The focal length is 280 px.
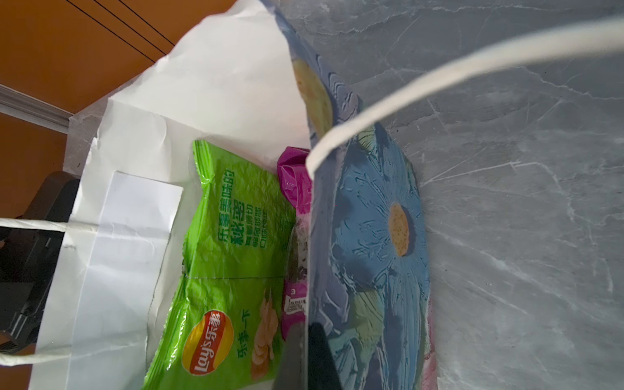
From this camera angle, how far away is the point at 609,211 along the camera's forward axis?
0.856 feet

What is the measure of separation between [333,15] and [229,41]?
36.0 cm

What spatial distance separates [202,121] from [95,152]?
0.238 ft

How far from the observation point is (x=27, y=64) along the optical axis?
57.0cm

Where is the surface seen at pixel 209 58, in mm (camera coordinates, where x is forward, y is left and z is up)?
(147, 56, 70)

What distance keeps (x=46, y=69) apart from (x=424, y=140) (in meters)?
0.794

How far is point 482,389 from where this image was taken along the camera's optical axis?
27.7cm

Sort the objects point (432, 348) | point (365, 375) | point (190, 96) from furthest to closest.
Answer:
1. point (432, 348)
2. point (190, 96)
3. point (365, 375)

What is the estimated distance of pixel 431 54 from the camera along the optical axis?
0.353 meters

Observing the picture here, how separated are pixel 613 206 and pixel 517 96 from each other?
0.130 m

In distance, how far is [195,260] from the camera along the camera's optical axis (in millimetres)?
187

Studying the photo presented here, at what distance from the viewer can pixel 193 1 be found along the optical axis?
1.669ft

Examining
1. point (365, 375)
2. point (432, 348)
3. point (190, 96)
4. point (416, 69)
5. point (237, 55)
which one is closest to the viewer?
point (365, 375)

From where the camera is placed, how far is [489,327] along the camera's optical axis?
283 mm

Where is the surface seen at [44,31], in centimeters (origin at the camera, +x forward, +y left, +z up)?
(51.2, 52.0, 29.8)

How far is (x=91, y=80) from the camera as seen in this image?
0.639 meters

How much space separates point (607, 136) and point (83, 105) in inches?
39.46

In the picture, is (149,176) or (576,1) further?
(576,1)

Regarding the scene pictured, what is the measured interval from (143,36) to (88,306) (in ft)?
1.878

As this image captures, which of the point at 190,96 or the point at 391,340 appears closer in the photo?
the point at 391,340

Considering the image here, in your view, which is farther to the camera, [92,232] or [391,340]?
[92,232]

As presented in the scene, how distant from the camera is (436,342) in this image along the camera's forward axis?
29.8cm

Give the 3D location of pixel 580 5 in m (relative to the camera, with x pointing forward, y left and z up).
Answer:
(0.296, -0.290, 0.192)
